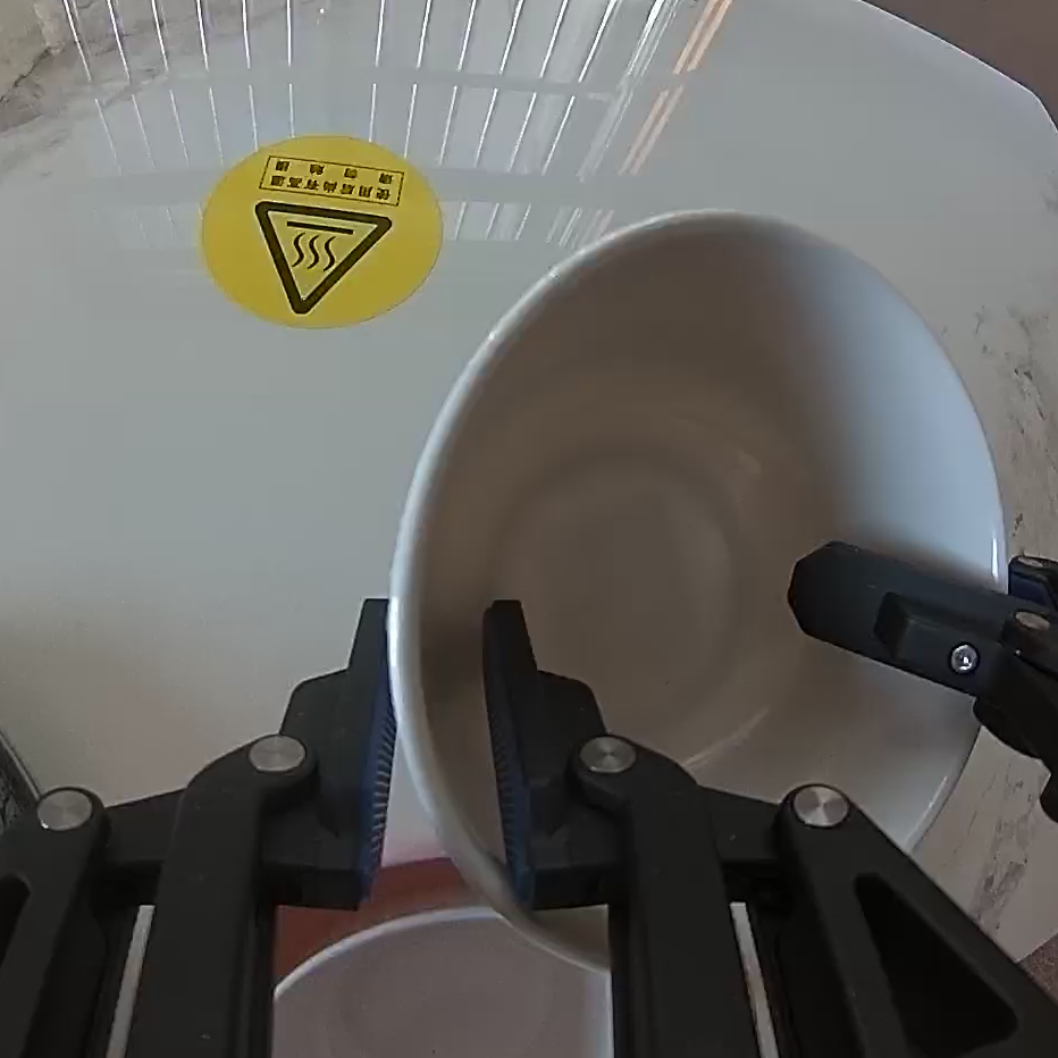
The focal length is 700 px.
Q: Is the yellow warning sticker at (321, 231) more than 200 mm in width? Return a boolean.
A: False
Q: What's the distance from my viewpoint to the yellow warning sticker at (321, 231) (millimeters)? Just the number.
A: 270
